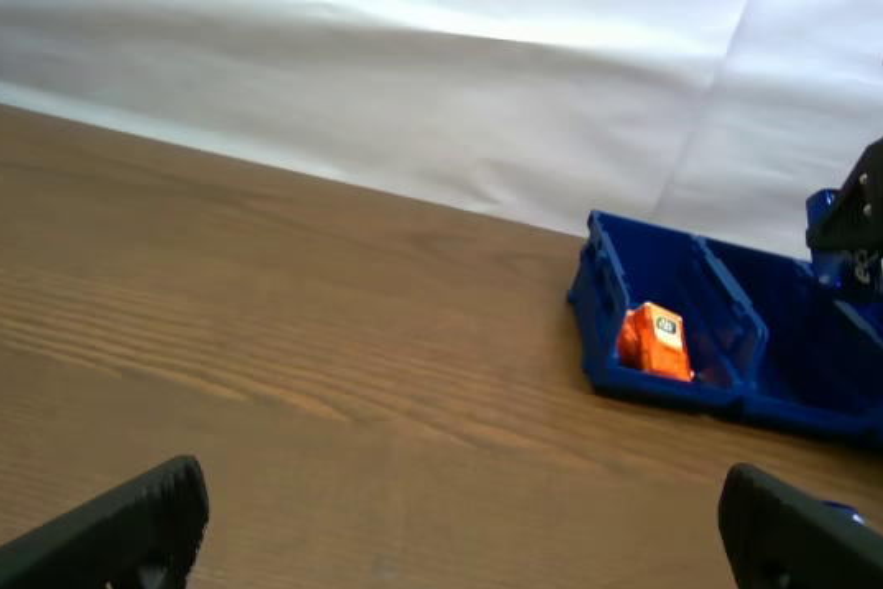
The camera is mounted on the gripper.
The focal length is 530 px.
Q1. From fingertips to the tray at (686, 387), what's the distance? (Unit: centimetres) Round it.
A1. Around 32 centimeters

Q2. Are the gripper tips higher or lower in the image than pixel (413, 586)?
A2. Higher

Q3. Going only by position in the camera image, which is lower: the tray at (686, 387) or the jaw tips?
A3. The jaw tips

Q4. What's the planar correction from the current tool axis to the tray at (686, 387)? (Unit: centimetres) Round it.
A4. 15 centimeters right, 15 centimeters down

